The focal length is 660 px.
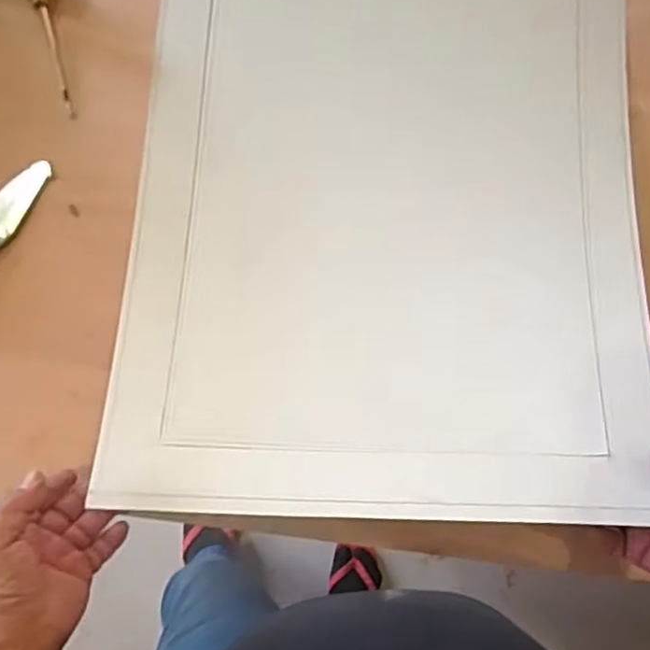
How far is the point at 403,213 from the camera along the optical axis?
2.174 feet

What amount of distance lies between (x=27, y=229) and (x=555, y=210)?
50.5 centimetres

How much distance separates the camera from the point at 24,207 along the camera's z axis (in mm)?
655

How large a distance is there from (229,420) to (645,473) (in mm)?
365

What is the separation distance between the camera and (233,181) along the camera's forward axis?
2.194 ft

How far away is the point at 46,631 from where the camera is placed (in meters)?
0.467

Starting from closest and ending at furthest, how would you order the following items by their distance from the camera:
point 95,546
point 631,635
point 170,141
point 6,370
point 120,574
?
1. point 95,546
2. point 6,370
3. point 170,141
4. point 631,635
5. point 120,574

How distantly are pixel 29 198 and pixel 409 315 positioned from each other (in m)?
0.370

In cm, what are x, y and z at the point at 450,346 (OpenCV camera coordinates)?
(12.1, 2.3, 62.0)

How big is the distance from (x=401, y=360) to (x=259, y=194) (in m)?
0.211

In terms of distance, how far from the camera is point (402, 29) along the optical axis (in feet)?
2.305

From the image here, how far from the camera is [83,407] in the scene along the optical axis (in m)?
0.601

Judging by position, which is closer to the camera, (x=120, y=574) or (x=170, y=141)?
(x=170, y=141)

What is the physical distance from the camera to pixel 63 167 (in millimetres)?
670

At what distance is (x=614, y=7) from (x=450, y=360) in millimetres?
435

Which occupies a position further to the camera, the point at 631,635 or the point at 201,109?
the point at 631,635

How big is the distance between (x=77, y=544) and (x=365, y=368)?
0.294 m

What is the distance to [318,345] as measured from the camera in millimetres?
639

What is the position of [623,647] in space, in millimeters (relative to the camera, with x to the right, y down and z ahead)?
(580, 630, 1174)

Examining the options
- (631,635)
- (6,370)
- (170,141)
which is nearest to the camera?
(6,370)

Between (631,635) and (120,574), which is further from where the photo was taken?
(120,574)

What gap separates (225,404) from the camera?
0.614 metres

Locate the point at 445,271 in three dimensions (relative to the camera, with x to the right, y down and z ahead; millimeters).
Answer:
(117, -48, 636)
